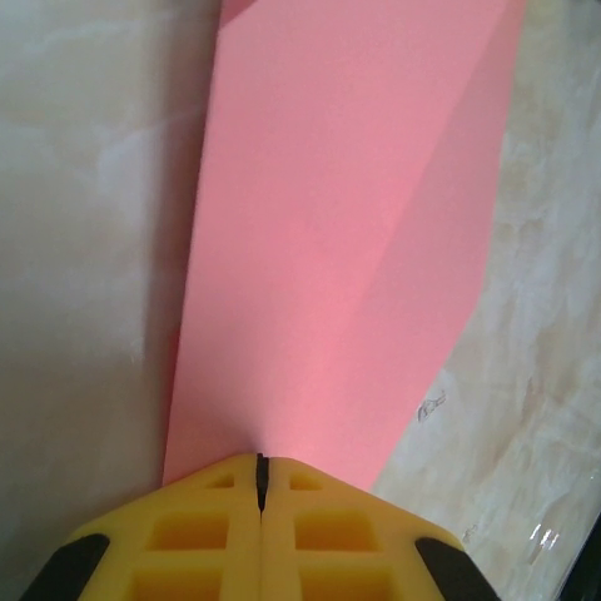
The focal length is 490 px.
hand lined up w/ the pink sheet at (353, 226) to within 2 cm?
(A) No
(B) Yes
A
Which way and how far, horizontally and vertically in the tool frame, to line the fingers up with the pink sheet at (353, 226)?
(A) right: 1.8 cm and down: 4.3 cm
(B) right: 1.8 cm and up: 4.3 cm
B
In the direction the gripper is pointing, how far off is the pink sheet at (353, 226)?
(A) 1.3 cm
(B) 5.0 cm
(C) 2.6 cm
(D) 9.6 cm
C
